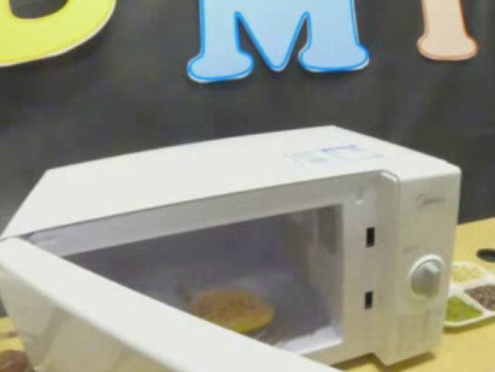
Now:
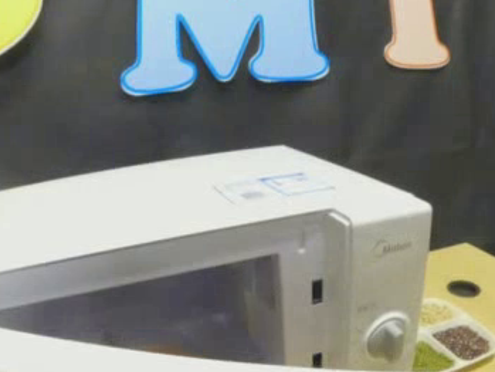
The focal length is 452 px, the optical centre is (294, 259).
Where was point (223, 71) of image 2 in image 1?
[276, 62]
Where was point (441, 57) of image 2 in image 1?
[469, 49]
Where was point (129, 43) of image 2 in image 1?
[194, 36]
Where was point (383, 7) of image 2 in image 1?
[416, 4]
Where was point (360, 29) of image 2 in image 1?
[396, 23]
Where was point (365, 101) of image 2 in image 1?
[402, 89]
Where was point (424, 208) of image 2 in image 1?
[456, 171]
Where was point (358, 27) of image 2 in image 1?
[394, 22]
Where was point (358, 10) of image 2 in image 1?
[393, 7]
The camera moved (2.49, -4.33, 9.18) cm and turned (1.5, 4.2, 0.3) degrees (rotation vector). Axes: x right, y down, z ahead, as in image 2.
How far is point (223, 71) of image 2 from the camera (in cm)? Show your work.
In image 1: (276, 62)
Lens distortion: too large to triangulate
Depth ≈ 64.7 cm
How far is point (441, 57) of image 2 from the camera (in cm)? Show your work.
In image 1: (469, 49)
Lens distortion: too large to triangulate
Depth ≈ 80.2 cm
